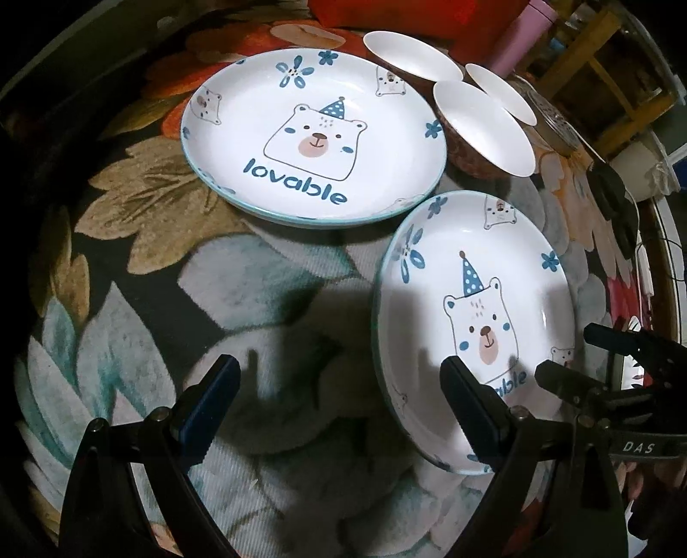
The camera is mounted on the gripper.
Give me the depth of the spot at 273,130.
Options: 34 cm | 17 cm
17 cm
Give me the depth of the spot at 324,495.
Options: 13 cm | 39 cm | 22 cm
13 cm
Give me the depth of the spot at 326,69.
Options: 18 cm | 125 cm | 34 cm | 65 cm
18 cm
